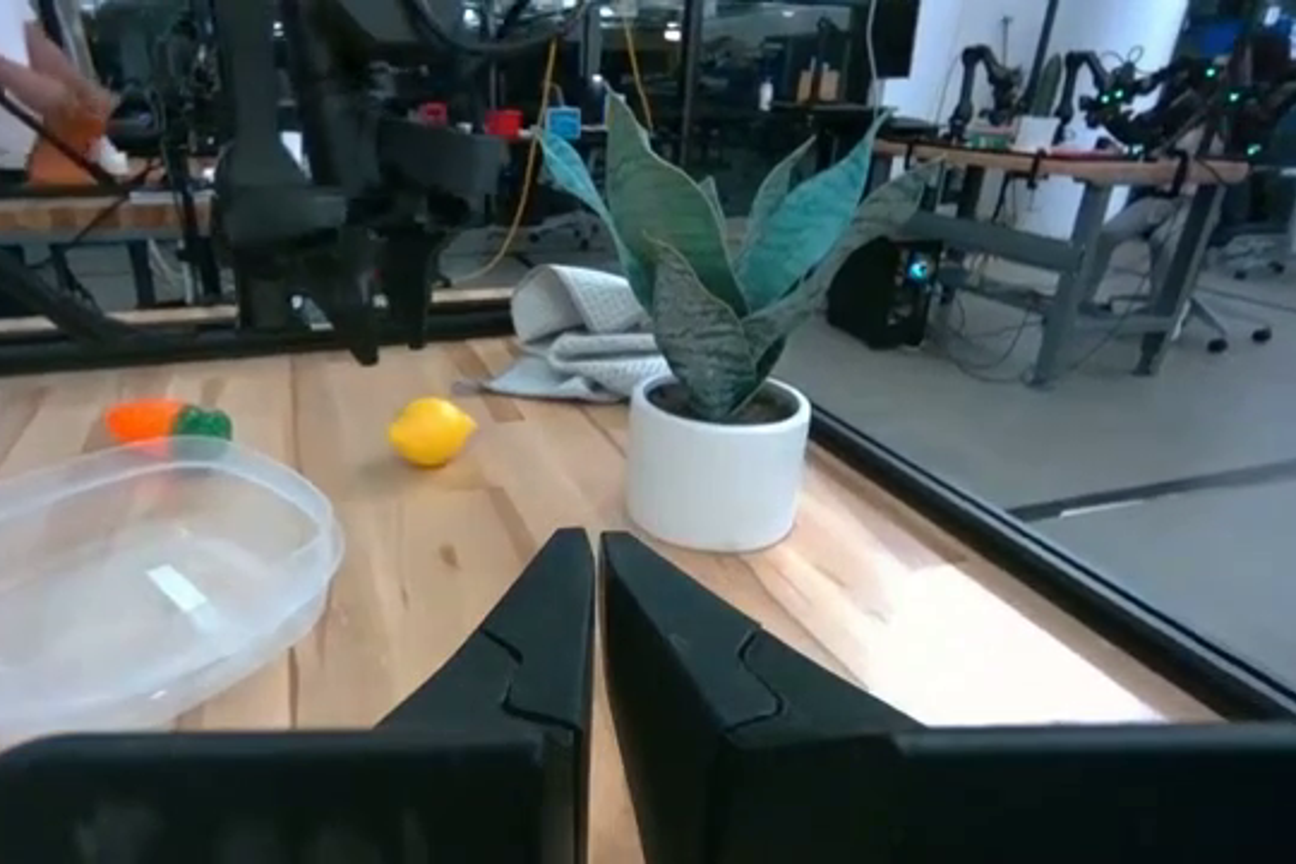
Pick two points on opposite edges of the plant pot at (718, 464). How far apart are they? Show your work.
Actual size ≈ 9.5 cm
Edge pixels: (626, 460), (801, 468)
Apparent size = √((801 - 626)² + (468 - 460)²) = 175 px
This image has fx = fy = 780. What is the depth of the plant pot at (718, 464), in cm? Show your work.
Distance from the camera = focal length · actual size / apparent size = 780 · 9.5 / 175 = 42.3 cm
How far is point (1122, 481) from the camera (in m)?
2.18
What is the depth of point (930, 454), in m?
2.33
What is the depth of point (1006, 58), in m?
3.64
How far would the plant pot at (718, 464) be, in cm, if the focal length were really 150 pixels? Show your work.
Distance from the camera = focal length · actual size / apparent size = 150 · 9.5 / 175 = 8.1 cm
